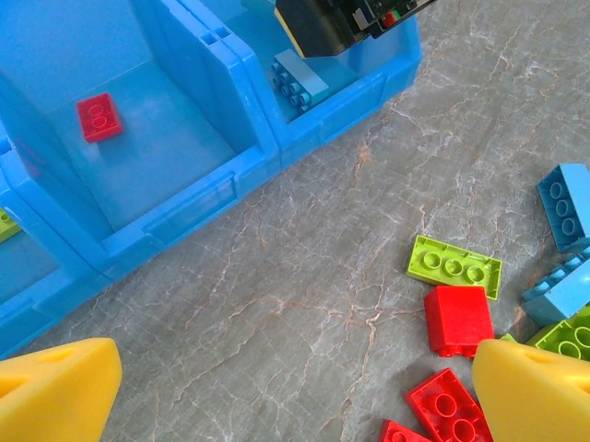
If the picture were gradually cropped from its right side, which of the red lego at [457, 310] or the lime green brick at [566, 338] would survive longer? the red lego
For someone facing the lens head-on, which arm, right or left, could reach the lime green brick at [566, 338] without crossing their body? left
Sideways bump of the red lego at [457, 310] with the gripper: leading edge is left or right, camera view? right
